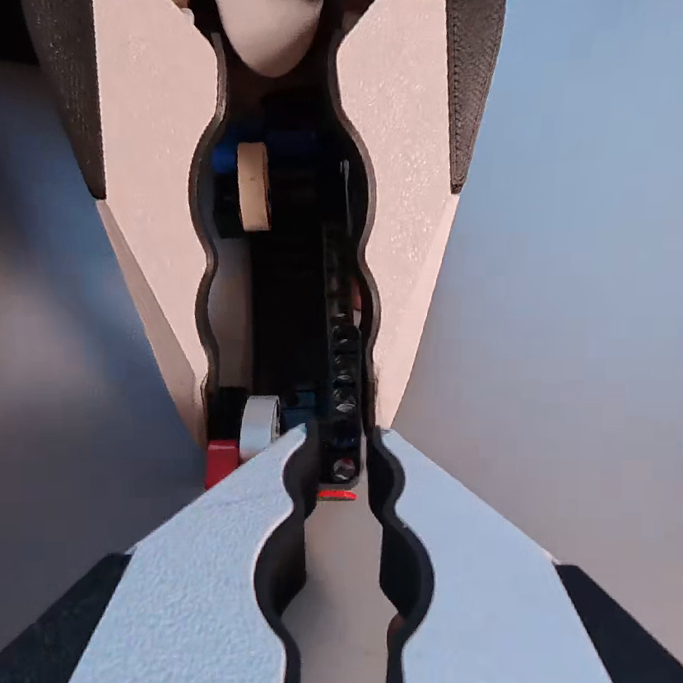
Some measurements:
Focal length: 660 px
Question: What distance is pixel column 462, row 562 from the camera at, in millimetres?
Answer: 89

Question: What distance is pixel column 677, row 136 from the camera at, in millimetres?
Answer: 245

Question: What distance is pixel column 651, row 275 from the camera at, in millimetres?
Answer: 217

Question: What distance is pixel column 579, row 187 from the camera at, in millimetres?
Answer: 236

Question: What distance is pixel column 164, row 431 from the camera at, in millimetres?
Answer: 197

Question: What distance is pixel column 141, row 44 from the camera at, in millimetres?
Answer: 155

